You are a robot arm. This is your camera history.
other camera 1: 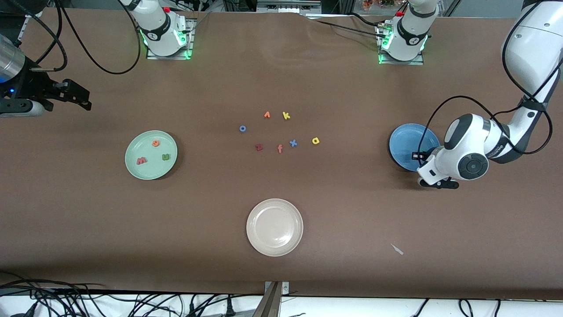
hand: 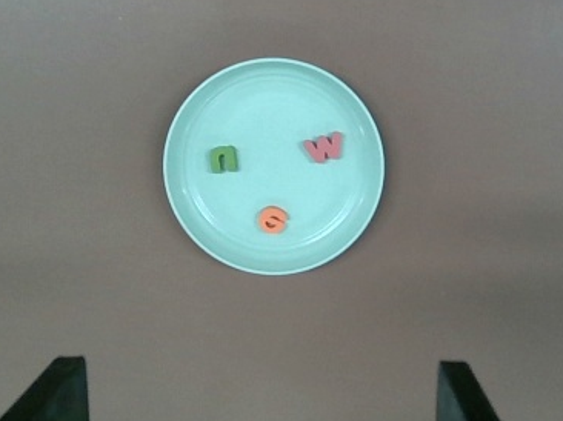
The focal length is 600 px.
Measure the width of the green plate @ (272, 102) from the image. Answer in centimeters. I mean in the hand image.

20 centimeters

